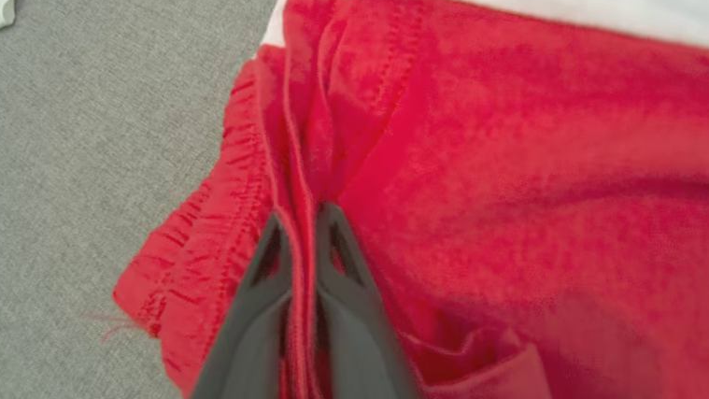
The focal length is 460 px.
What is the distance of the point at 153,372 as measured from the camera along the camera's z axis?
5.66 inches

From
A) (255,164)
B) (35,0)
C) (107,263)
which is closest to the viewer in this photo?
(255,164)

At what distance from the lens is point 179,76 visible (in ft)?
0.543

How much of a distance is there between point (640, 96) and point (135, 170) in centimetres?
15.6

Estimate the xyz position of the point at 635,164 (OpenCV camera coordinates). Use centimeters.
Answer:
(6.9, -0.9, 12.3)

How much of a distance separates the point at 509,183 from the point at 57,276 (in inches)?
6.22

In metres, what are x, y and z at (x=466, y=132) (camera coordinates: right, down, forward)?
(0.029, -0.018, 0.125)

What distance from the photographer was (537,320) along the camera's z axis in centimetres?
12.4

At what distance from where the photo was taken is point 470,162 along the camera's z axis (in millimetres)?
126

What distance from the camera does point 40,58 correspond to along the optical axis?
185 mm

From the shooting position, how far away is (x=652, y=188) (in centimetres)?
12.4

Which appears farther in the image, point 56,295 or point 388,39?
point 56,295

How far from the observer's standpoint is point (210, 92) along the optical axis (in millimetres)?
161

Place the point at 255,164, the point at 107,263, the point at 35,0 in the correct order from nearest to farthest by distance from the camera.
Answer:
the point at 255,164, the point at 107,263, the point at 35,0

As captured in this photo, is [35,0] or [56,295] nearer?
[56,295]

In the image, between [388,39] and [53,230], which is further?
[53,230]

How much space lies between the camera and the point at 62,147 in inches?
6.77

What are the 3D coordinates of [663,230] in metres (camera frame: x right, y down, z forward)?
(0.075, 0.007, 0.124)

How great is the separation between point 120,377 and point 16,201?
88 millimetres

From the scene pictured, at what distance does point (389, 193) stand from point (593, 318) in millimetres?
57

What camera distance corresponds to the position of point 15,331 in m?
0.162

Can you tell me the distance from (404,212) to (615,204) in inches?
2.04

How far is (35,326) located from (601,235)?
18.8 centimetres
